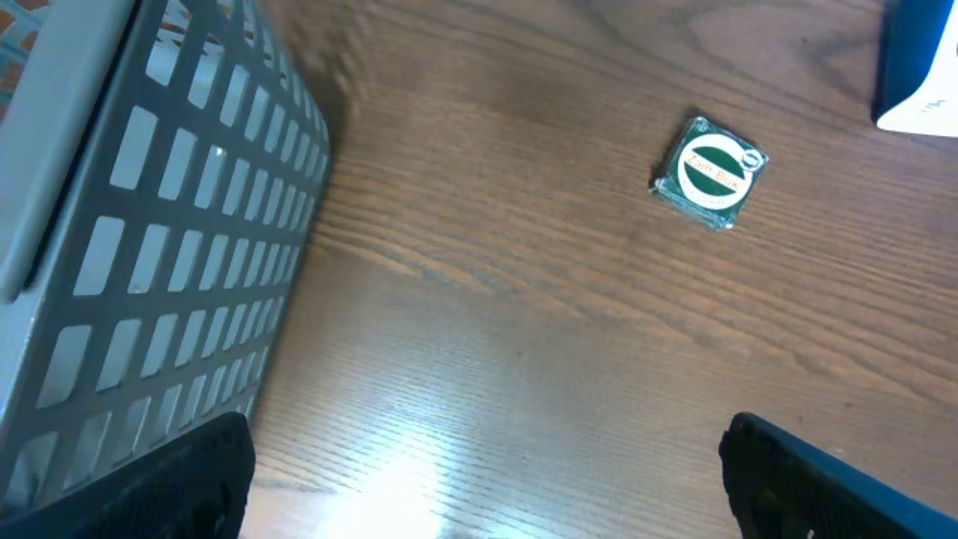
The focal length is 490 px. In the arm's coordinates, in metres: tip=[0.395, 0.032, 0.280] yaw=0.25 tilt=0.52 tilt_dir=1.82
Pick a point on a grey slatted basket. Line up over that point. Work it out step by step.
Grey slatted basket: at (177, 201)
Going straight down, the gripper lands at: (481, 337)
Error right in the image: about -0.119 m
Error up in the image: about 0.065 m
Image right, in the arm's axes = (cos(yaw), sin(yaw)) = (cos(0.25), sin(0.25)) = (0.969, 0.247)
Image up, in the arm's axes = (-sin(yaw), cos(yaw)) = (-0.247, 0.969)
Move = error right * image right + error up * image up = -0.119 * (0.969, 0.247) + 0.065 * (-0.247, 0.969) = (-0.131, 0.034) m
Goal = tip + move = (0.395, 0.032) + (-0.131, 0.034) = (0.264, 0.066) m
Length of the move = sqrt((-0.131)^2 + 0.034^2) = 0.135 m
Already lined up (within 0.02 m)? 0.135 >= 0.02, so no
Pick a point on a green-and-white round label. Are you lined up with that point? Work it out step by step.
Green-and-white round label: at (716, 163)
Going straight down, the gripper lands at: (481, 337)
Error right in the image: about 0.172 m
Error up in the image: about 0.131 m
Image right, in the arm's axes = (cos(yaw), sin(yaw)) = (cos(0.25), sin(0.25)) = (0.969, 0.247)
Image up, in the arm's axes = (-sin(yaw), cos(yaw)) = (-0.247, 0.969)
Move = error right * image right + error up * image up = 0.172 * (0.969, 0.247) + 0.131 * (-0.247, 0.969) = (0.134, 0.169) m
Goal = tip + move = (0.395, 0.032) + (0.134, 0.169) = (0.529, 0.201) m
Length of the move = sqrt(0.134^2 + 0.169^2) = 0.216 m
Lined up (within 0.02 m)? 0.216 >= 0.02, so no
